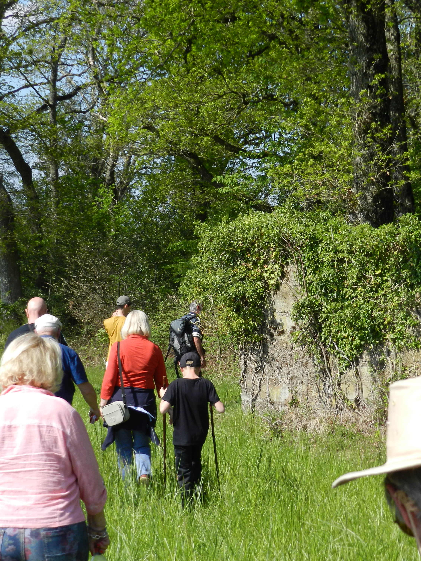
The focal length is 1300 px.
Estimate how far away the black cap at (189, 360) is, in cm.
1035.0
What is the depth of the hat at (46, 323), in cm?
970.0
